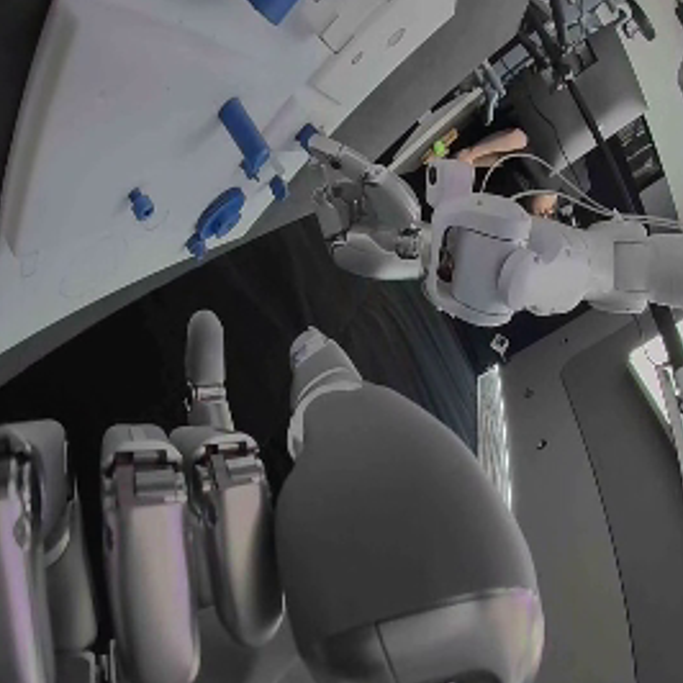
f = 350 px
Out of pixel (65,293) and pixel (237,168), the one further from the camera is pixel (237,168).
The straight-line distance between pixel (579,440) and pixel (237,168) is 2175 millimetres.
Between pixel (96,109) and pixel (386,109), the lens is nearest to pixel (96,109).
